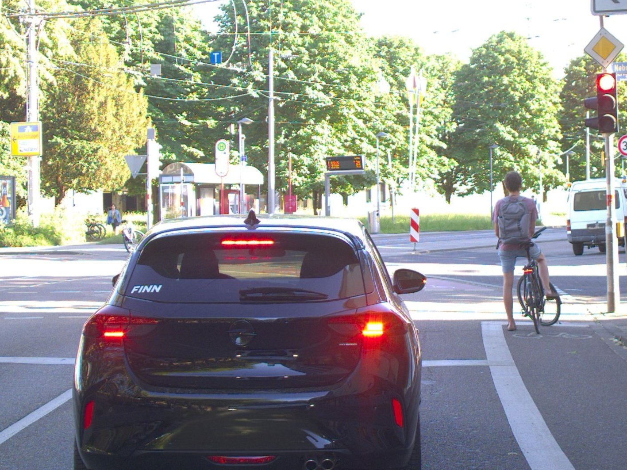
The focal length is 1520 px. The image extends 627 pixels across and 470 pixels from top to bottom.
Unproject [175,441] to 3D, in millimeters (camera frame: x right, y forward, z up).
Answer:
(-638, 6989, -946)

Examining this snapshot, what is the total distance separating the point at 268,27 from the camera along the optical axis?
74.1 meters

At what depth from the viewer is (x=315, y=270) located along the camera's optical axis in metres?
7.29

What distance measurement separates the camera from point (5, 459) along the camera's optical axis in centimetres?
897

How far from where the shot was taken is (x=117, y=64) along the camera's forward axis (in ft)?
207

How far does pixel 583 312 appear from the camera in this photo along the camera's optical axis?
2112 centimetres

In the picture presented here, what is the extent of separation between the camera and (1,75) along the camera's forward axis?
5898cm

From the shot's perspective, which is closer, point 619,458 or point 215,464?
point 215,464

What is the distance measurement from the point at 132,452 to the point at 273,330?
853mm

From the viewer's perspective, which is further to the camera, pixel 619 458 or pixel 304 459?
pixel 619 458

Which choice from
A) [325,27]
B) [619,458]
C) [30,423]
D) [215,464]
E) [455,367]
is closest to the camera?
[215,464]

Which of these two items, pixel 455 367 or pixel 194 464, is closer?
pixel 194 464

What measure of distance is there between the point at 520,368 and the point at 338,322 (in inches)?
284

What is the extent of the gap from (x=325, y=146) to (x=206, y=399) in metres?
70.1

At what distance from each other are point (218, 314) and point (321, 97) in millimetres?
67840

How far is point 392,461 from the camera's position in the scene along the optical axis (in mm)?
6995

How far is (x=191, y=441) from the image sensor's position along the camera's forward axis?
22.1 ft

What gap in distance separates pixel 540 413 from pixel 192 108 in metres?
67.9

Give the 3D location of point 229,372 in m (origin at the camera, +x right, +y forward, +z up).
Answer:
(-0.38, 6.93, -0.63)

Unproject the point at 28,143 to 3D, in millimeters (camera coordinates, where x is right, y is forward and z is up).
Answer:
(-10552, 56333, 3362)

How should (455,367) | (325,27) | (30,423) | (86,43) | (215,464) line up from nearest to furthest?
(215,464)
(30,423)
(455,367)
(86,43)
(325,27)

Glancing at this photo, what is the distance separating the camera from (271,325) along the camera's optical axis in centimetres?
692

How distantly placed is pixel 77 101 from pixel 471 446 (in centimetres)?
5619
